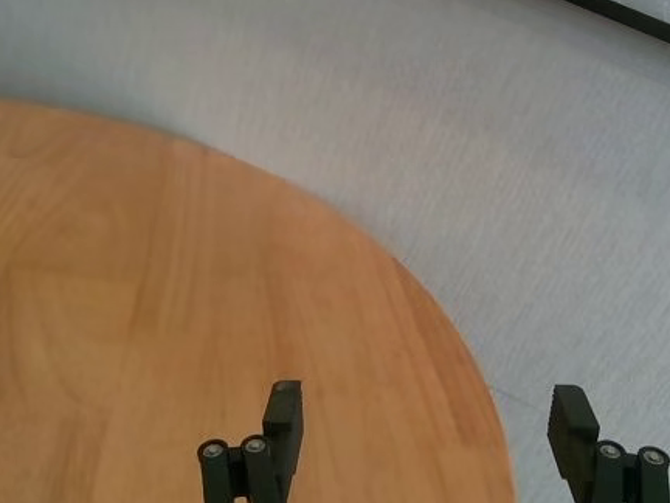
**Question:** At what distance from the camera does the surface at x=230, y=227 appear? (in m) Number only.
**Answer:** 0.490

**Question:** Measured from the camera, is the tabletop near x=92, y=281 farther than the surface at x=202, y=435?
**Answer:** yes

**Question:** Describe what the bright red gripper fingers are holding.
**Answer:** The gripper fingers are black rather than bright red, and they aren't holding anything.

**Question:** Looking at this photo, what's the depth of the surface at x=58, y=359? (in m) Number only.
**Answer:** 0.332

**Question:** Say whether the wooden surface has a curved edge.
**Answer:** Yes, the wooden surface has a curved edge.

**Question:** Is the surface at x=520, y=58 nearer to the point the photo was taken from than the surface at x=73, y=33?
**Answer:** yes

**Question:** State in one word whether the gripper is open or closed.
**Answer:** Open

